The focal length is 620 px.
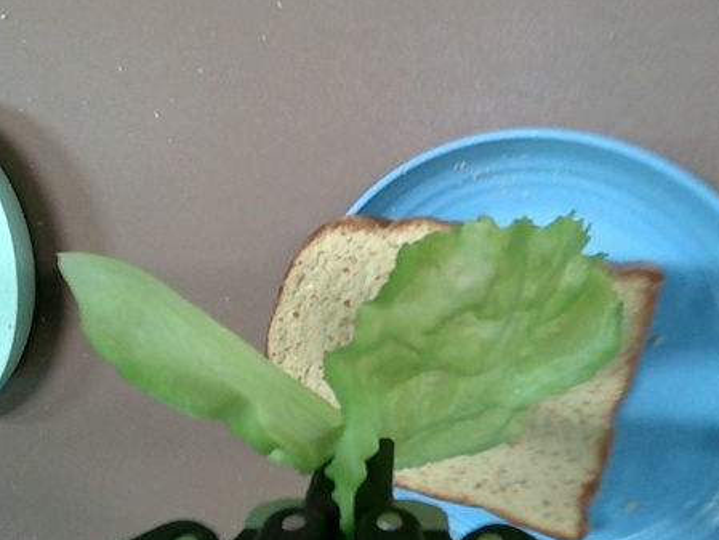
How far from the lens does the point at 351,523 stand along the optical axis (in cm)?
13.5

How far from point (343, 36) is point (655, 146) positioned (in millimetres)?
143

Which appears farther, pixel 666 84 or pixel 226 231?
pixel 226 231

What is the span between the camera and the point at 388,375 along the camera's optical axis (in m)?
0.150

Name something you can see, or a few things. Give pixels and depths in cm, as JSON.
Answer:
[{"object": "bread", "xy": [558, 460], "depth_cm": 23.6}, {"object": "lettuce leaf", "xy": [477, 330], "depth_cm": 15.0}]

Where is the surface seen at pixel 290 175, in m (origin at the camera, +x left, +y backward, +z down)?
(0.033, -0.299, -0.045)

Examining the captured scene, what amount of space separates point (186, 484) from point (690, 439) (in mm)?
260

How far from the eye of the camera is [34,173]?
37.4 centimetres

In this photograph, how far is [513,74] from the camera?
0.815 ft

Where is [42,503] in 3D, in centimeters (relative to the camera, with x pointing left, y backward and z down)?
(20.0, -40.8, 14.8)

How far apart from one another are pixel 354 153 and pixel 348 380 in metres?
0.156

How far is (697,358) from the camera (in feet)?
0.742

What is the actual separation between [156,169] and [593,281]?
0.828 ft

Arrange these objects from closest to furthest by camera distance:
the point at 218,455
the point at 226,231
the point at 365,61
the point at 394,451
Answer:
the point at 394,451 < the point at 365,61 < the point at 226,231 < the point at 218,455

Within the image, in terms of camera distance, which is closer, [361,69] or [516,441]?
[516,441]

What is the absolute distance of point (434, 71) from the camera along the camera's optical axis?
262mm

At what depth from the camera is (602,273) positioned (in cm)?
15.3

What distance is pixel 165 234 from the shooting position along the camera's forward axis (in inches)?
13.26
